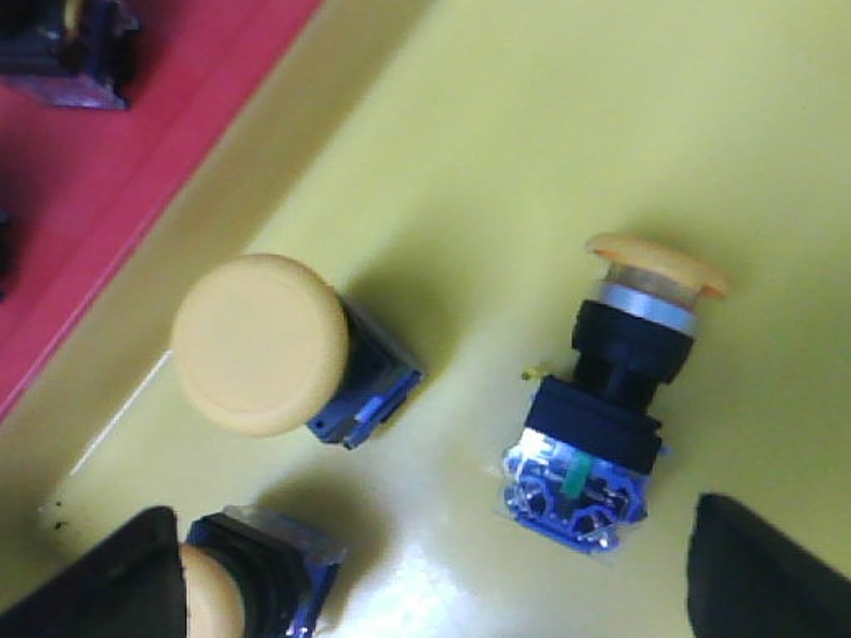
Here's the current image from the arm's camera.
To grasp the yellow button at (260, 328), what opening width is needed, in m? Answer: 0.037 m
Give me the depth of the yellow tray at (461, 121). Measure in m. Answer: 0.243 m
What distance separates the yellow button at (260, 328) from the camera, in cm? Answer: 16.6 cm
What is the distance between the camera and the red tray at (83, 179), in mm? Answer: 264 mm
